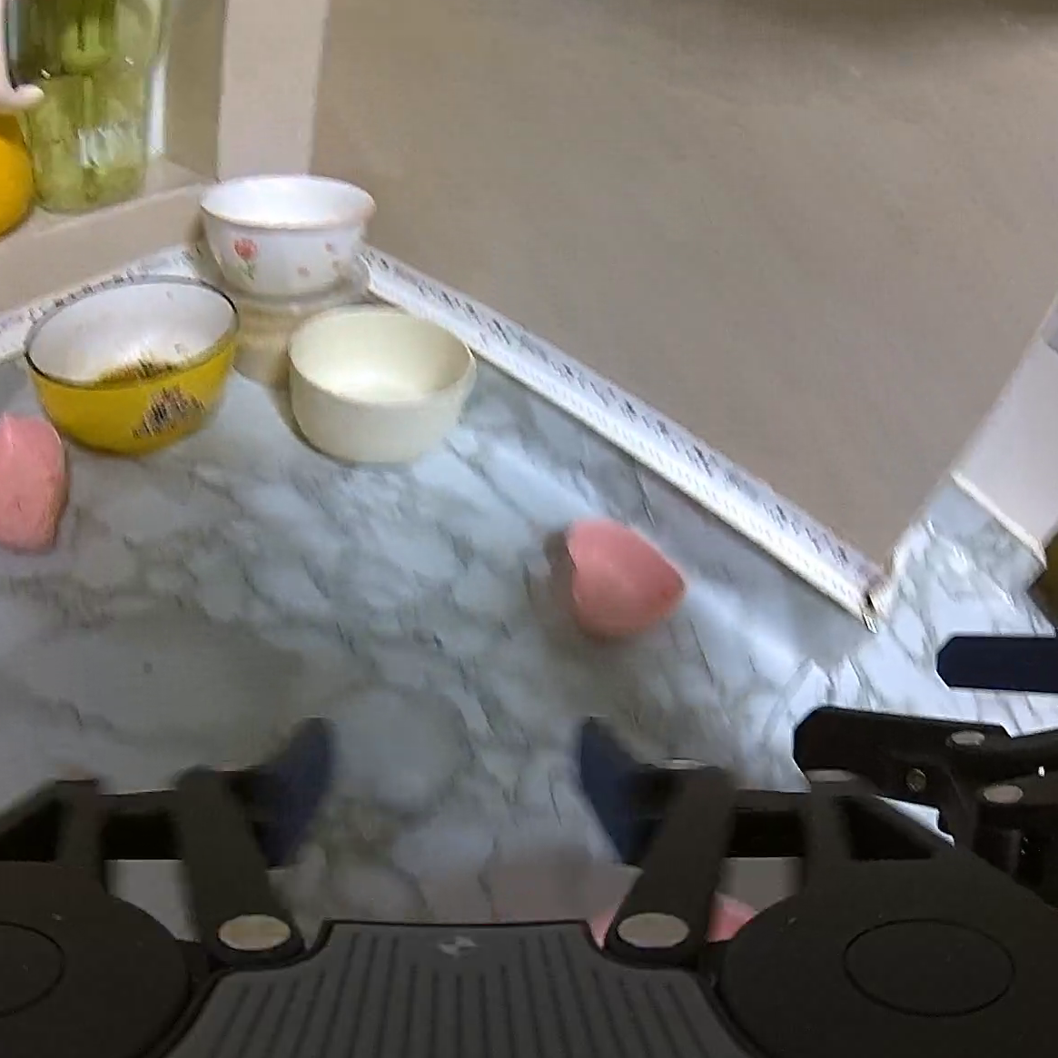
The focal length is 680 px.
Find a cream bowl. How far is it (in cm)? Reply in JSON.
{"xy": [381, 383], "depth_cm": 44.9}
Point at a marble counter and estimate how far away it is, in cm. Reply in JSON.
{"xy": [191, 619], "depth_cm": 31.7}
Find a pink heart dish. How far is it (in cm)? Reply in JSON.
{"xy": [617, 578], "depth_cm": 36.7}
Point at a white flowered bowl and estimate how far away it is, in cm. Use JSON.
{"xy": [286, 233], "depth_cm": 35.0}
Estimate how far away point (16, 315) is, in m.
0.352
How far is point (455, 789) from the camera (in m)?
0.285
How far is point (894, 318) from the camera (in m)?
0.251
